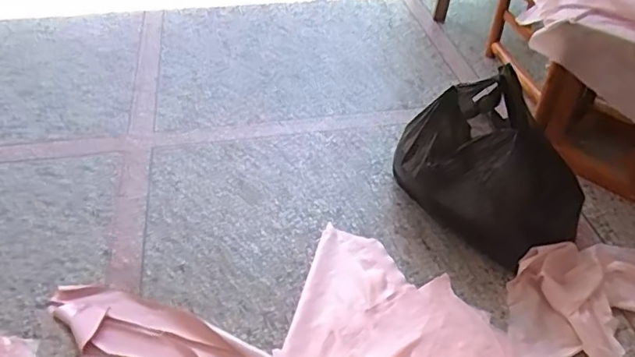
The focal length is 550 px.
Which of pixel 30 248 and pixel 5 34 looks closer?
pixel 30 248

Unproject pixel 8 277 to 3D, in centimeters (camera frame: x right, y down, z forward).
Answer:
(-62.1, 19.8, 110.3)

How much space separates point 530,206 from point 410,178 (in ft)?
0.812

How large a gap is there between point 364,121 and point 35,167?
843 mm

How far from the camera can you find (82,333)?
1005 mm

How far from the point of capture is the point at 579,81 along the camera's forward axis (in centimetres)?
126.2

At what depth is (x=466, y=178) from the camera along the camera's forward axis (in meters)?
1.106

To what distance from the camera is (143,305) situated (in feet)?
3.386

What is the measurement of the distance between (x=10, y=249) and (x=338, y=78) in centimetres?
99.0

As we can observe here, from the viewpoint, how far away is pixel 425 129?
3.739ft

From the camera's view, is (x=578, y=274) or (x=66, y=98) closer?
(x=578, y=274)

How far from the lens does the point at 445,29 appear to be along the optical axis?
1.885 meters

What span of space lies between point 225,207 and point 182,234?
11.6cm

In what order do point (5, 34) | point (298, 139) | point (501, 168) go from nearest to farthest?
point (501, 168) < point (298, 139) < point (5, 34)

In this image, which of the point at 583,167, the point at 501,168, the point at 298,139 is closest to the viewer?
the point at 501,168

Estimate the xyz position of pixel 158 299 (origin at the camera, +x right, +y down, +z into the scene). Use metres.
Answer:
(-0.305, 0.233, 1.056)

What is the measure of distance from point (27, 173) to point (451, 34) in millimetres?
1362

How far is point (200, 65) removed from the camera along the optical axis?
170.1 cm

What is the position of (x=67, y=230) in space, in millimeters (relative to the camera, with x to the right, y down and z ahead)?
(-546, 113, 1200)

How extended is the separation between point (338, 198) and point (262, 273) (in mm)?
270

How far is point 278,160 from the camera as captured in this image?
4.544 feet

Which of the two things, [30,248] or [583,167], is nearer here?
[30,248]

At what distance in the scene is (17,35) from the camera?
174.9 cm
